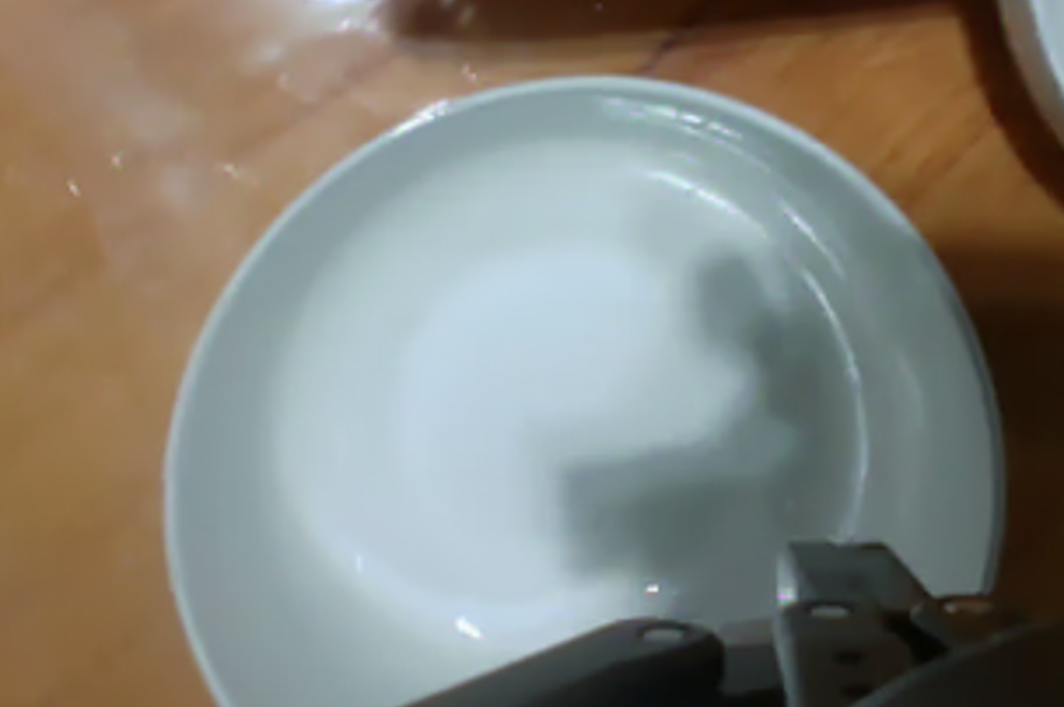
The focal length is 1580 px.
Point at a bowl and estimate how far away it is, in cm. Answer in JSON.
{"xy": [589, 358], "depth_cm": 41.4}
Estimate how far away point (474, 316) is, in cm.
41.0
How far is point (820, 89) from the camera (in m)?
0.423
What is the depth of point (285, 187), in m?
0.418
